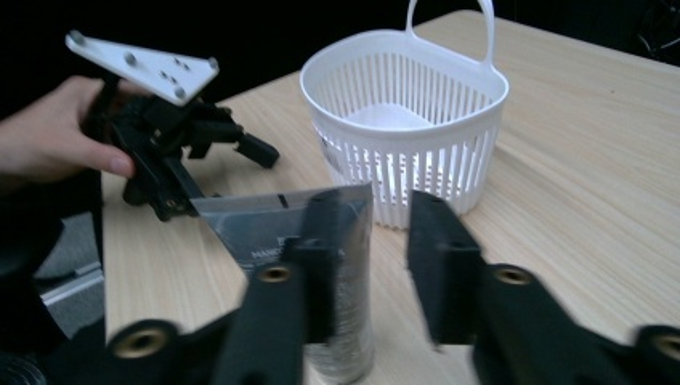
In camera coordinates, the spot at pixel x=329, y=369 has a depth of 0.186 m.
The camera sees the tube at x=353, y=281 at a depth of 0.124 m.
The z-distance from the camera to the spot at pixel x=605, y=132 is 0.321 m.
